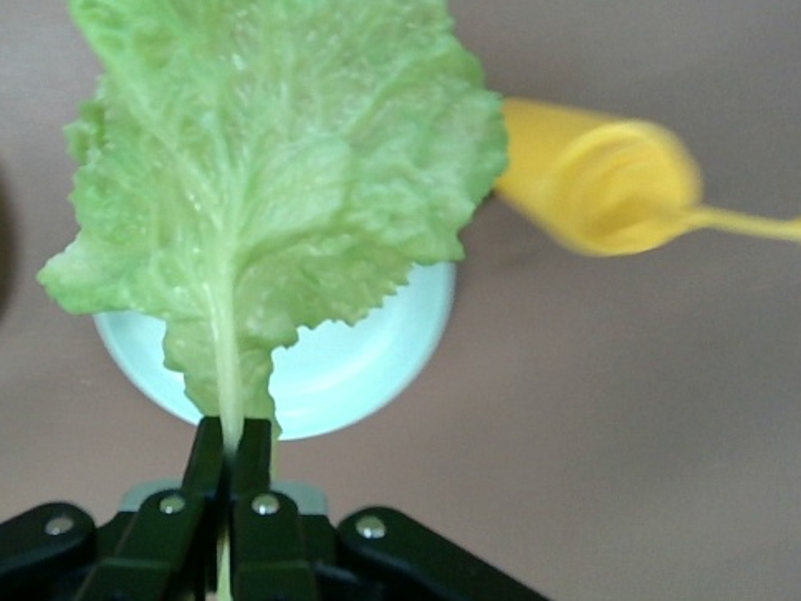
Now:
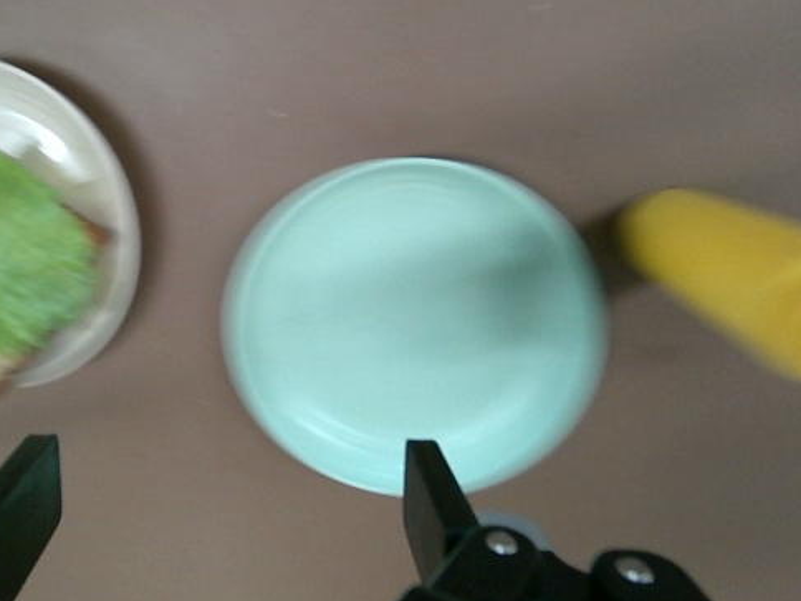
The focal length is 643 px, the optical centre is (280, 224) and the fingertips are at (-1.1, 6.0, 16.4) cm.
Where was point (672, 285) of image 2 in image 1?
[505, 190]
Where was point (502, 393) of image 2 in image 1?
[367, 341]
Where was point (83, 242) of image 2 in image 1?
out of view
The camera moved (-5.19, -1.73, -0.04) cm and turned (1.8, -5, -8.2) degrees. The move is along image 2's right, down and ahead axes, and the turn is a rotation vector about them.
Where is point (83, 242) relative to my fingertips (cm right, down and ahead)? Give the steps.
Same point in image 1: out of view, so can't triangulate
Estimated depth ≈ 36.5 cm
Right of the camera = (x − centre x) × depth / focal length = (83 − 280) × 36.5 / 643 = -11.2 cm
Down from the camera = (y − centre y) × depth / focal length = (242 − 224) × 36.5 / 643 = 1.0 cm
Offset = (right, down, depth) − fingertips = (-11.2, 1.0, 36.5) − (-1.1, 6.0, 16.4) = (-10.1, -5.0, 20.1) cm
Between the fingers? no
